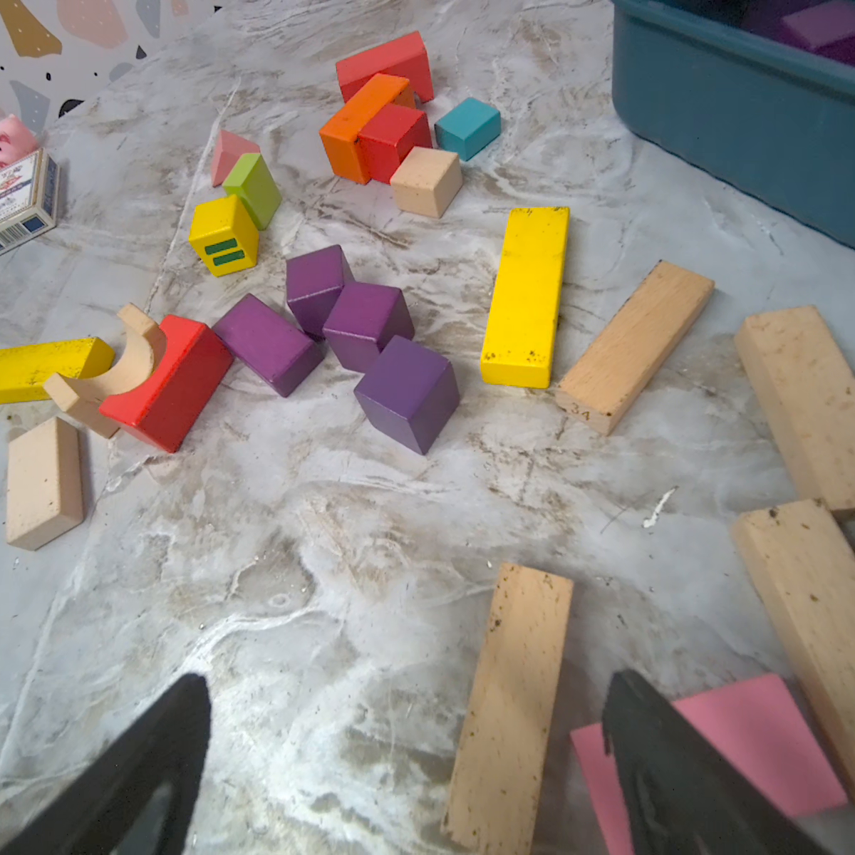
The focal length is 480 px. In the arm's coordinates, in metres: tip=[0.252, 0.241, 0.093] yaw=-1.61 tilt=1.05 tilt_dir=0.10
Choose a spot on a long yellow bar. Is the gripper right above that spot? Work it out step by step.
Long yellow bar: pixel (521, 325)
Going straight down, the gripper lands at: (459, 717)
Error right in the image ≈ 0.034 m
Error up in the image ≈ 0.137 m
Image right, in the arm's axes = (cos(yaw), sin(yaw)) = (cos(-1.61), sin(-1.61)) = (-0.039, -0.999)
Image up, in the arm's axes = (-sin(yaw), cos(yaw)) = (0.999, -0.039)
Move = error right · image right + error up · image up = 0.034 · (-0.039, -0.999) + 0.137 · (0.999, -0.039) = (0.136, -0.039) m
Goal = tip + move = (0.252, 0.241) + (0.136, -0.039) = (0.388, 0.202) m
Length of the move = √(0.136² + (-0.039)²) = 0.141 m
Lined up (within 0.02 m)? 0.141 ≥ 0.02, so no
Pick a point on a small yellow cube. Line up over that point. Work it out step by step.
Small yellow cube: pixel (222, 236)
Going straight down, the gripper lands at: (459, 717)
Error right in the image ≈ -0.124 m
Error up in the image ≈ 0.221 m
Image right, in the arm's axes = (cos(yaw), sin(yaw)) = (cos(-1.61), sin(-1.61)) = (-0.039, -0.999)
Image up, in the arm's axes = (-sin(yaw), cos(yaw)) = (0.999, -0.039)
Move = error right · image right + error up · image up = -0.124 · (-0.039, -0.999) + 0.221 · (0.999, -0.039) = (0.226, 0.115) m
Goal = tip + move = (0.252, 0.241) + (0.226, 0.115) = (0.478, 0.356) m
Length of the move = √(0.226² + 0.115²) = 0.254 m
Lined up before moving (within 0.02 m)? 0.254 ≥ 0.02, so no
